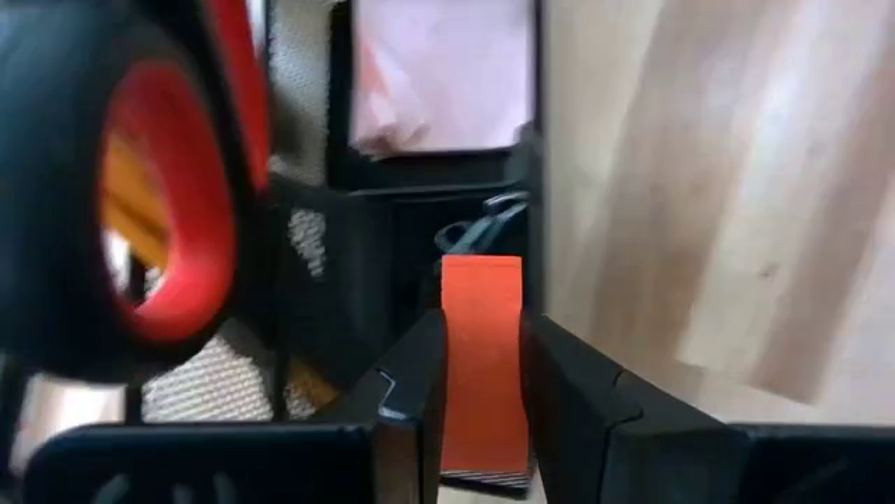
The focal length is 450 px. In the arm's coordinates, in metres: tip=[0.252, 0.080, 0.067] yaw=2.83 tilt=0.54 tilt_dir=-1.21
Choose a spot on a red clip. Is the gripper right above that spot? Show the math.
Red clip: at (481, 303)
Going straight down, the gripper lands at: (492, 334)
Gap right in the image ≈ 0.001 m
Gap up in the image ≈ 0.008 m
Image right, in the arm's axes = (cos(yaw), sin(yaw)) = (cos(2.83), sin(2.83)) = (-0.952, 0.307)
Image up, in the arm's axes = (-sin(yaw), cos(yaw)) = (-0.307, -0.952)
Move = gap right × image right + gap up × image up = 0.001 × (-0.952, 0.307) + 0.008 × (-0.307, -0.952) = (-0.003, -0.007) m
Target = tip + move = (0.252, 0.080) + (-0.003, -0.007) = (0.249, 0.073) m
Length of the move = √((-0.003)² + (-0.007)²) = 0.008 m
Lined up (within 0.02 m)? 0.008 < 0.02, so yes
